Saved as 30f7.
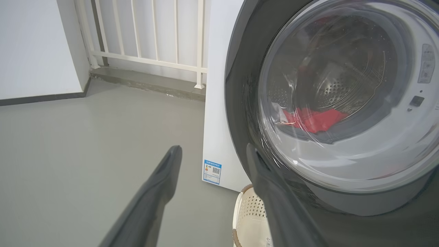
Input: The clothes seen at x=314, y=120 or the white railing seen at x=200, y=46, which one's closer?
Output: clothes
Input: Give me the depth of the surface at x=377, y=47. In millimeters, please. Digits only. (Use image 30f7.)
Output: 323
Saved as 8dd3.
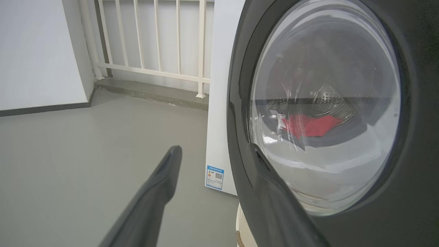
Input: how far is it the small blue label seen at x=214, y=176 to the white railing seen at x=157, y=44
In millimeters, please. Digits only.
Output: 965
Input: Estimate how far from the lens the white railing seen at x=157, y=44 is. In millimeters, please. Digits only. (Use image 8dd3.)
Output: 1129
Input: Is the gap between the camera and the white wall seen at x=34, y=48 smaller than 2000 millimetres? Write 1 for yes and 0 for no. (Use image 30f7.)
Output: 1
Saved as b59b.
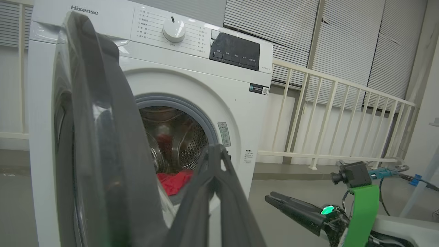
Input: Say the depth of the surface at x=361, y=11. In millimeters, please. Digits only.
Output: 1162
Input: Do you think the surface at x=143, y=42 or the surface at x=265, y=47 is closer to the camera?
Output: surface at x=143, y=42
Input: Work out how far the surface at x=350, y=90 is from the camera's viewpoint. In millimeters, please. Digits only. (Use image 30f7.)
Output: 387
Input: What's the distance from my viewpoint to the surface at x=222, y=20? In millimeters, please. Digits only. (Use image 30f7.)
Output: 347
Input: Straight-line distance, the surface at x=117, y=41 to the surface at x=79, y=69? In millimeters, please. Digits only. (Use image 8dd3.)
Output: 334
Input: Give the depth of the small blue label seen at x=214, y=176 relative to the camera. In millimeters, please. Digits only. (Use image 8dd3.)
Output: 606
